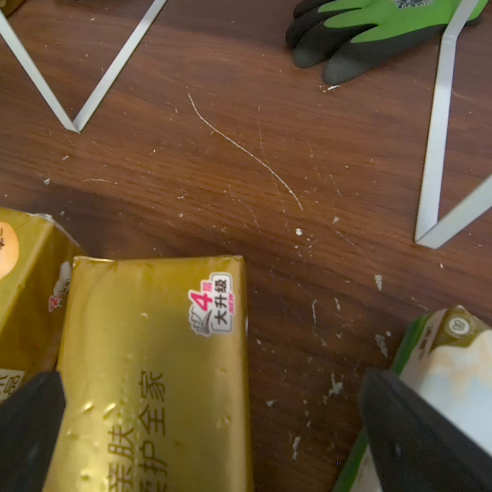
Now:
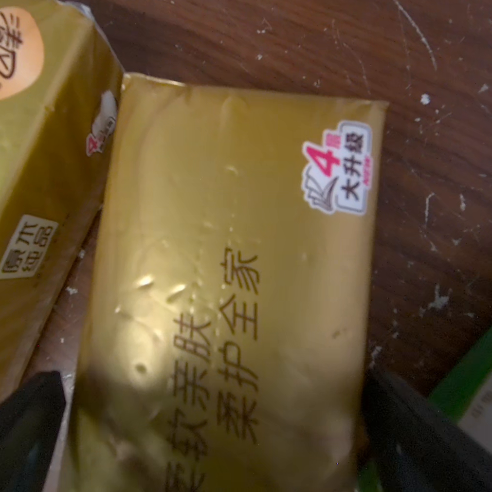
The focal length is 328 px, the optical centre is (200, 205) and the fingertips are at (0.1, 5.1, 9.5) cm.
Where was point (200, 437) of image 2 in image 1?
out of view
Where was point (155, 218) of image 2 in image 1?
[95, 357]
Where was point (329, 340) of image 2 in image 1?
[216, 426]
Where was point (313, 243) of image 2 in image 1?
[199, 358]
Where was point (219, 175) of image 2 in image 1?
[136, 320]
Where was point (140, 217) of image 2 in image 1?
[84, 358]
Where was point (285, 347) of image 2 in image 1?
[185, 437]
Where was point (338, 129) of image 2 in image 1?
[210, 278]
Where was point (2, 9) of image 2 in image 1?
out of view
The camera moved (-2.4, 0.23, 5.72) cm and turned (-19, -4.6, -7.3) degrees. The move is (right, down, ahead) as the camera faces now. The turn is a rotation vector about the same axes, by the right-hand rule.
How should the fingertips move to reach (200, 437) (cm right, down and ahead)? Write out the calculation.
Same point in image 1: out of view, so can't triangulate
Estimated depth ≈ 8.2 cm
Right of the camera ≈ 0.0 cm
Down from the camera ≈ 5.5 cm
Offset = (right, down, depth) - fingertips = (0.0, 5.5, 8.2) - (0.1, 5.1, 9.5) = (-0.1, 0.4, -1.3) cm
Between the fingers? yes
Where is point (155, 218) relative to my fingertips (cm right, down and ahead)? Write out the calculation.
Same point in image 1: (95, 357)
Lens distortion: small
Corrected for the turn = (95, 357) rotated by (19, 4.6, 7.3) degrees = (121, 226)
Disparity in x = 121 - 155 = -34 px
Pixels from centre = 121 - 200 = -79 px
Depth = (focal length × move right - pixels from centre × move ahead) / disparity = (328 × (-2.4) - (-79) × 5.72) / (-34) = (-787.2 - (-451.88)) / (-34) = -335.32 / (-34) = 9.9 cm
Right of the camera = (x - centre x) × depth / focal length = (155 - 200) × 9.9 / 328 = -1.4 cm
Down from the camera = (y - centre y) × depth / focal length = (218 - 205) × 9.9 / 328 = 0.4 cm
Offset = (right, down, depth) - fingertips = (-1.4, 0.4, 9.9) - (0.1, 5.1, 9.5) = (-1.5, -4.7, 0.4) cm
Between the fingers? no
